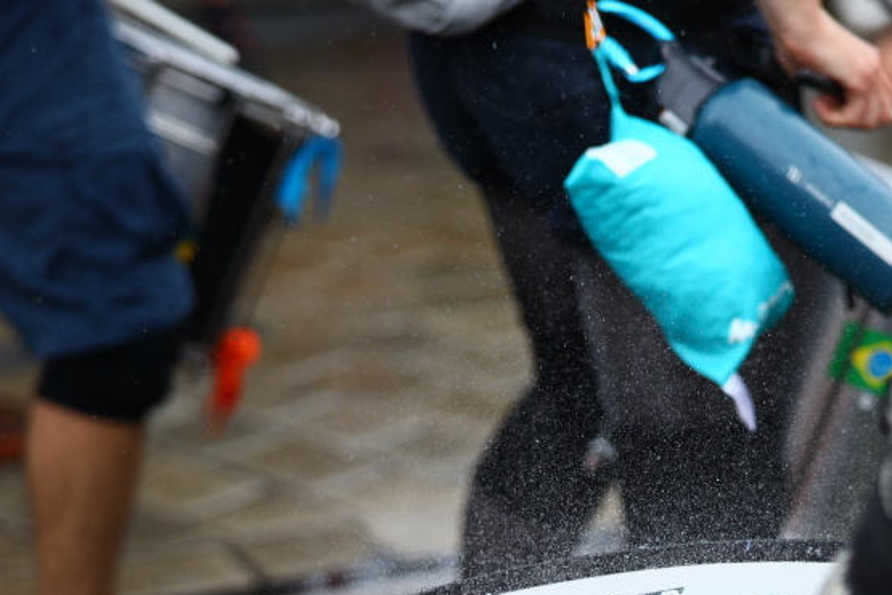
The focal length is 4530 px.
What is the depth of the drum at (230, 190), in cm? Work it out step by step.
Endpoints: (125, 0), (210, 346)
Actual size: about 33.3 cm
Apparent size = sqrt((210 - 125)^2 + (346 - 0)^2) = 356 px
Depth = focal length * actual size / apparent size = 4530 * 33.3 / 356 = 423.7 cm
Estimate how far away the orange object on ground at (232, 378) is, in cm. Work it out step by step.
Endpoints: (252, 328), (211, 419)
Actual size: about 9.4 cm
Apparent size = sqrt((252 - 211)^2 + (419 - 328)^2) = 100 px
Depth = focal length * actual size / apparent size = 4530 * 9.4 / 100 = 425.8 cm
